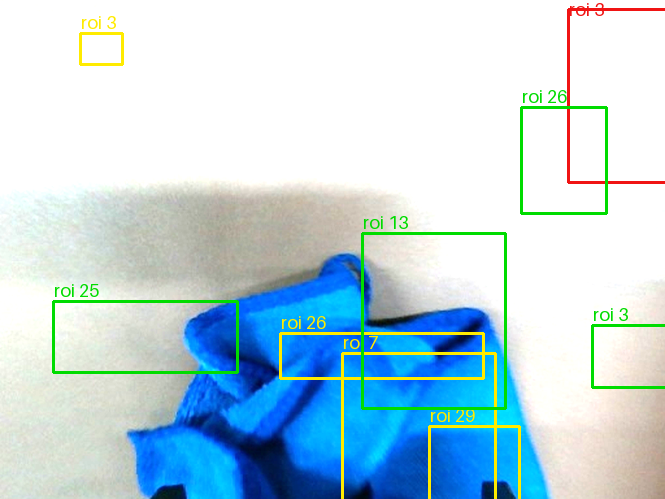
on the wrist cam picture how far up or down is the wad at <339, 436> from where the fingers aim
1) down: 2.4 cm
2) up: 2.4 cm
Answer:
2
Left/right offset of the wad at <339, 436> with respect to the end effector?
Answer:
right: 0.2 cm
